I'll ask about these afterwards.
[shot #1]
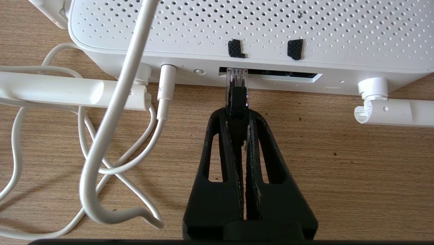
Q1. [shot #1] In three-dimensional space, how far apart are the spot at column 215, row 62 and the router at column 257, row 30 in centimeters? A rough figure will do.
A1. ~3 cm

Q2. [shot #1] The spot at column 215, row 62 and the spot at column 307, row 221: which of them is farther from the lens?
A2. The spot at column 215, row 62

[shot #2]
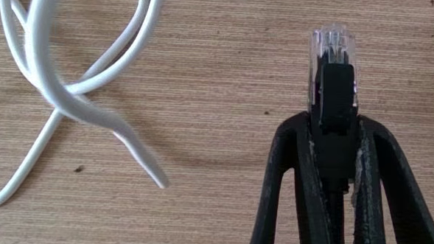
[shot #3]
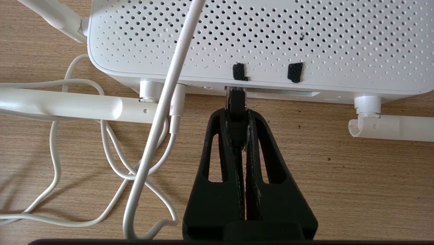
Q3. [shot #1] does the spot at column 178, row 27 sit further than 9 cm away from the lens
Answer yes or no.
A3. Yes

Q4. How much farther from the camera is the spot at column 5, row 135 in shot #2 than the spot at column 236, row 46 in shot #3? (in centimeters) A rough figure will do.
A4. 4 cm

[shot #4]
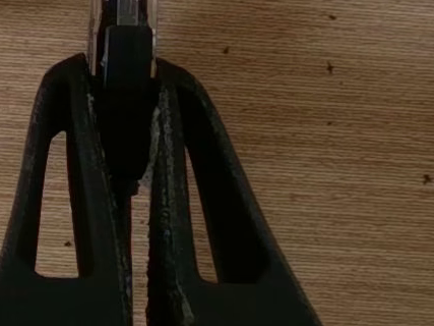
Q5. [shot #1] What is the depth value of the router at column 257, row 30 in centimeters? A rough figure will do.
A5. ~11 cm

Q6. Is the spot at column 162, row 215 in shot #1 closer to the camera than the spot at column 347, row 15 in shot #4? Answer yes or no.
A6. Yes

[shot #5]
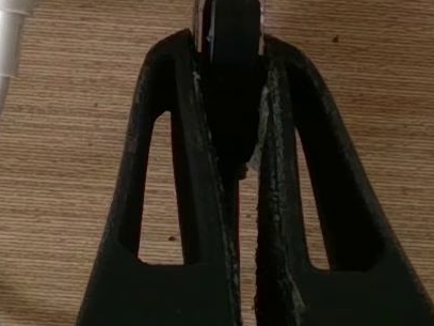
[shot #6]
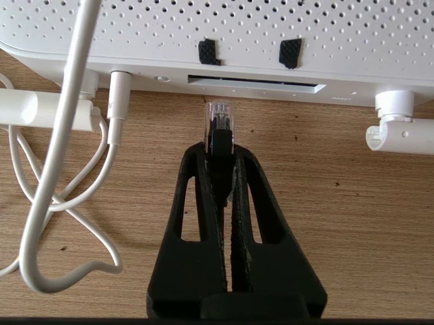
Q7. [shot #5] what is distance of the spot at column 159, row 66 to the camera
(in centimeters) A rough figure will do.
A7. ~11 cm

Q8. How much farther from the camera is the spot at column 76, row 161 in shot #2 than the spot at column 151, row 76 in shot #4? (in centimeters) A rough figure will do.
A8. 4 cm

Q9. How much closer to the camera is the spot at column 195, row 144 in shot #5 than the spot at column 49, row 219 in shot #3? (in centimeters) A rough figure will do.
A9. 5 cm

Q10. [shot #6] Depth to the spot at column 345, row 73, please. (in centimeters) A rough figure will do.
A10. ~12 cm

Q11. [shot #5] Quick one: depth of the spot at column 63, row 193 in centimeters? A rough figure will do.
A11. ~14 cm

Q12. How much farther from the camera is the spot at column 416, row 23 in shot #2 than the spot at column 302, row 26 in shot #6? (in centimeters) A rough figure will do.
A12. 4 cm

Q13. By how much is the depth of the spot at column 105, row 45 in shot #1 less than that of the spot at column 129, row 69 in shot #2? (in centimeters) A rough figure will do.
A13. 5 cm

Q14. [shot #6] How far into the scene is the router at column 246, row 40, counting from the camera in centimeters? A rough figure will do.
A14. ~11 cm

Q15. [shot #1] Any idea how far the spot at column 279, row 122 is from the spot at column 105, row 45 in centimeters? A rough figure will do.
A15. ~11 cm

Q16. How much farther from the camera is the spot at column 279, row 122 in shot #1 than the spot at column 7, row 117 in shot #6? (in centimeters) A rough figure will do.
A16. 3 cm

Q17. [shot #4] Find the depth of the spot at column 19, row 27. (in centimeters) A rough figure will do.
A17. ~13 cm

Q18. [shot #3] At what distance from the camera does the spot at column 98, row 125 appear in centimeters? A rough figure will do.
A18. ~16 cm

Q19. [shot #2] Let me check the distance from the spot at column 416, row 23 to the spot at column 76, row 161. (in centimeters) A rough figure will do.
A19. ~12 cm

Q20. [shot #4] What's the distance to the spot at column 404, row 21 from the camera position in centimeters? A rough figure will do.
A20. ~15 cm

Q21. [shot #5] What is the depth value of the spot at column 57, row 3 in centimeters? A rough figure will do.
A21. ~14 cm

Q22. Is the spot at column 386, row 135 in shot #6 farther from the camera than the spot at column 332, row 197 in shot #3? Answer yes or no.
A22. No

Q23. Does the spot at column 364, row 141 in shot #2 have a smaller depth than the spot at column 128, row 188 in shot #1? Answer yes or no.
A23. Yes

